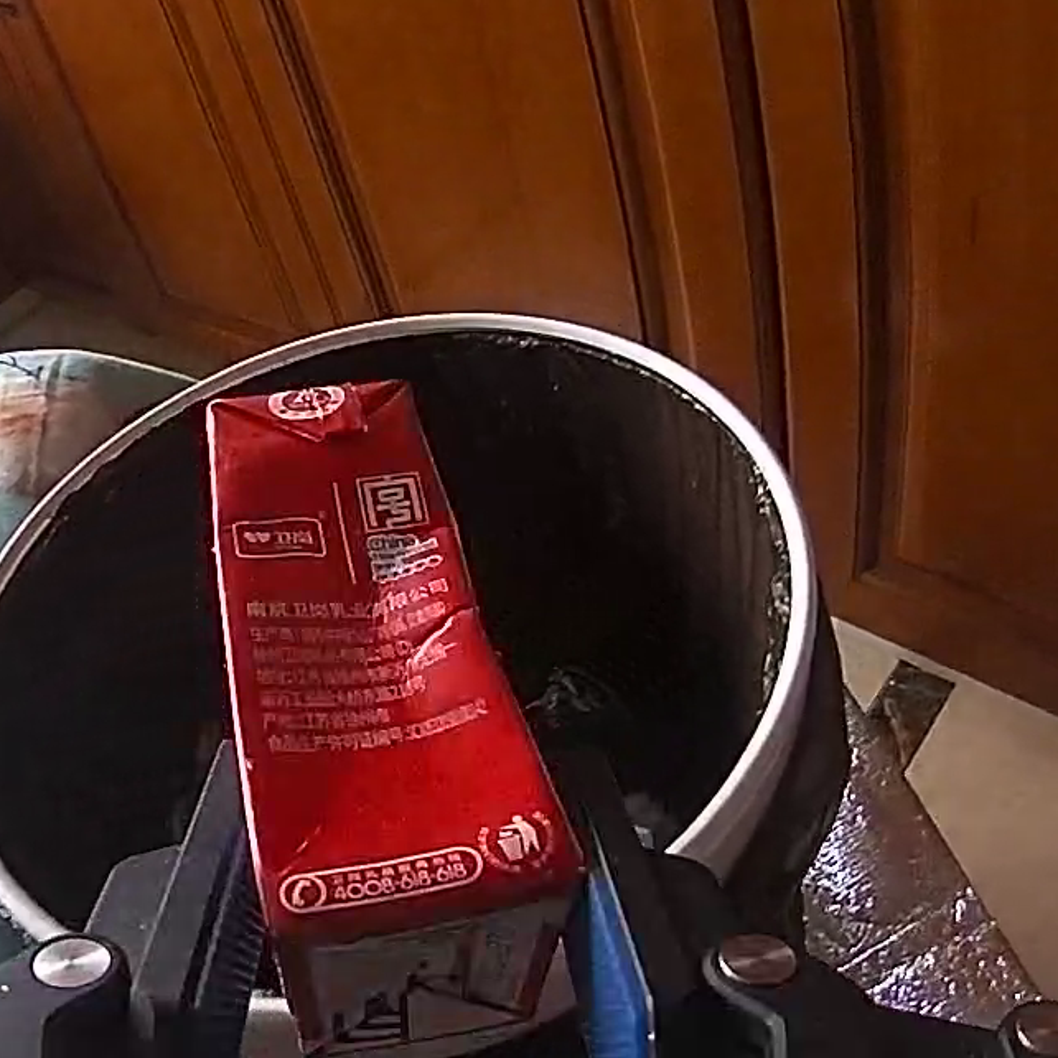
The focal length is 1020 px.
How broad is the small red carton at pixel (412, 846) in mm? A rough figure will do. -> approximately 30 millimeters
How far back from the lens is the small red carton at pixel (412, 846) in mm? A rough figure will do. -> approximately 95 millimeters
